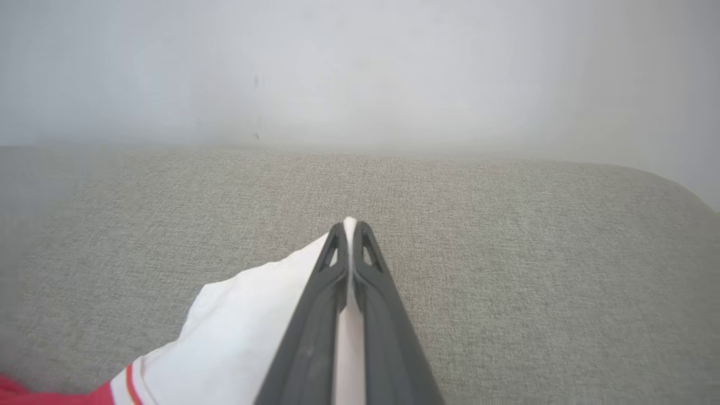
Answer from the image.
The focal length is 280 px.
[INFO] camera depth of the surface at <625, 124>: 37.1 centimetres
[INFO] range to the surface at <447, 135>: 41.3 centimetres
[INFO] range the surface at <499, 71> to the surface at <235, 204>: 34.5 centimetres
[INFO] the surface at <332, 78> depth estimate: 36.3 centimetres
[INFO] the surface at <352, 54> to the surface at <79, 280> straight line: 34.6 centimetres
[INFO] z offset the surface at <352, 54> from the surface at <235, 204>: 12.4 centimetres
[INFO] depth of the surface at <499, 71>: 33.8 centimetres
[INFO] the surface at <447, 135> distance from the surface at <625, 124>: 24.6 centimetres
